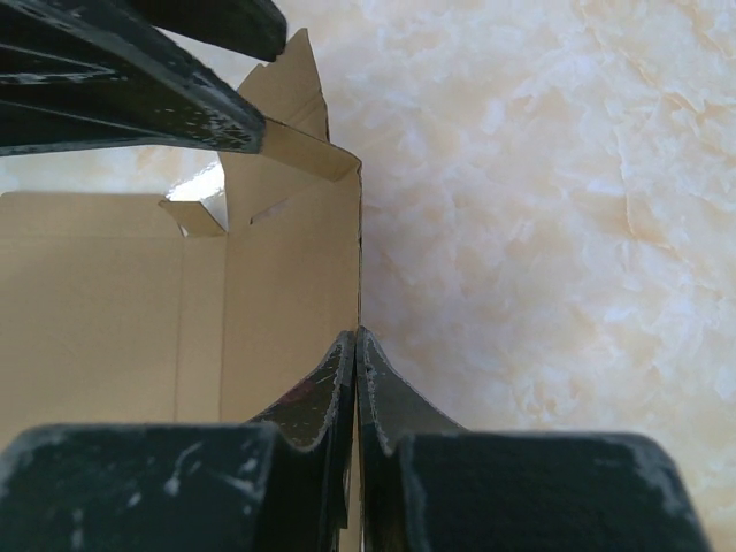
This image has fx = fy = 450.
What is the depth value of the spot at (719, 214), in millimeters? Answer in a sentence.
The spot at (719, 214) appears at a camera distance of 296 mm.

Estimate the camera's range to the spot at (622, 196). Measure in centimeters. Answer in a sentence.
The estimated depth of the spot at (622, 196) from the camera is 29.6 cm.

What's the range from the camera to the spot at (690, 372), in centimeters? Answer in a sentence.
Looking through the camera, the spot at (690, 372) is about 28.5 cm away.

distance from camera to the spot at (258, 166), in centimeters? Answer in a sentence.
Relative to the camera, the spot at (258, 166) sits at a depth of 26.4 cm.

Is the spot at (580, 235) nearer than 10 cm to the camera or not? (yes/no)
No.

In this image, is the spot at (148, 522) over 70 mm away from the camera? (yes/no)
No.

